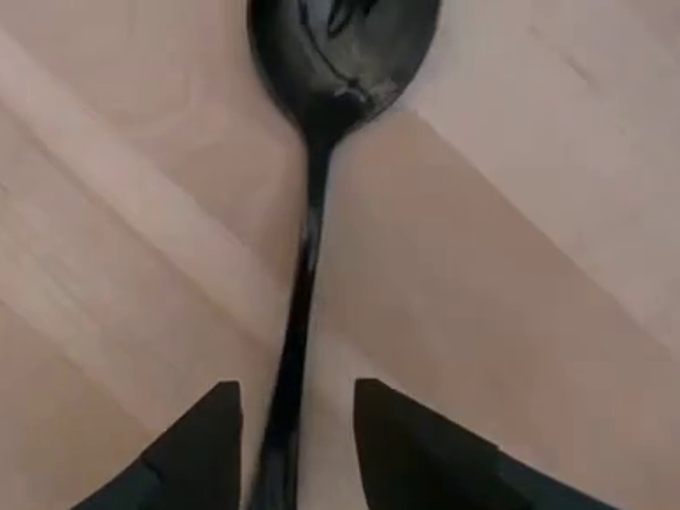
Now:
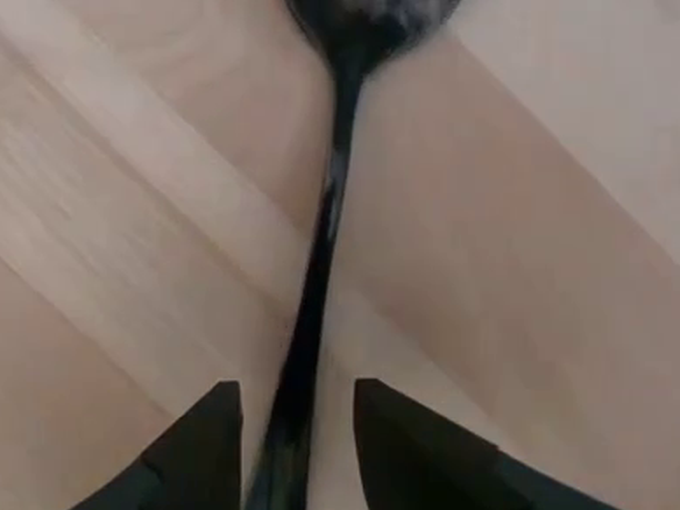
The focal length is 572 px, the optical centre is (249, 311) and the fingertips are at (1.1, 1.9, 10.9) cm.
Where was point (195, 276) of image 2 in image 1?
[184, 317]
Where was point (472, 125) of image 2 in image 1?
[429, 184]
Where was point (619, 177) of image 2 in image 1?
[560, 226]
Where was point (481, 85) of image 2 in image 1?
[434, 149]
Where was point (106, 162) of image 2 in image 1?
[105, 221]
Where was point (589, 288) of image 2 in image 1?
[539, 322]
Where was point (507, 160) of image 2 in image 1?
[461, 213]
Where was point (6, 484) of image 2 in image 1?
out of view
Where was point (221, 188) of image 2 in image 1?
[208, 242]
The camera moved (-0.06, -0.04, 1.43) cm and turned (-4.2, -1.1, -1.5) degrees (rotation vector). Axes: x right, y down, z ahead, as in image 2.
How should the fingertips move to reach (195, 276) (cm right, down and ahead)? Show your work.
Same point in image 1: (184, 317)
Lens distortion: small
With the camera's turn undone = (184, 317) rotated by (4.2, 1.1, 1.5) degrees = (195, 273)
Shift in y = 273 − 276 = -3 px, too small to triangulate
Depth ≈ 12.5 cm
Right of the camera = (x − centre x) × depth / focal length = (195 − 249) × 12.5 / 572 = -1.2 cm
Down from the camera = (y − centre y) × depth / focal length = (276 − 311) × 12.5 / 572 = -0.8 cm
Offset = (right, down, depth) − fingertips = (-1.2, -0.8, 12.5) − (1.1, 1.9, 10.9) = (-2.3, -2.7, 1.6) cm
Would the fingertips close on that exact spot? no
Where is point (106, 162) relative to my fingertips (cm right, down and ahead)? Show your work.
Same point in image 1: (105, 221)
Lens distortion: small
With the camera's turn undone = (105, 221) rotated by (4.2, 1.1, 1.5) degrees = (118, 174)
Shift in x = 118 − 106 = 12 px
Pixels from centre = 118 − 249 = -131 px
Depth = (focal length × move right − pixels from centre × move ahead) / shift = (572 × (-0.06) − (-131) × 1.43) / 12 = (-34.32 − (-187.33)) / 12 = 153.01 / 12 = 12.8 cm
Right of the camera = (x − centre x) × depth / focal length = (106 − 249) × 12.8 / 572 = -3.2 cm
Down from the camera = (y − centre y) × depth / focal length = (162 − 311) × 12.8 / 572 = -3.3 cm
Offset = (right, down, depth) − fingertips = (-3.2, -3.3, 12.8) − (1.1, 1.9, 10.9) = (-4.3, -5.2, 1.9) cm
Would the fingertips close on that exact spot? no
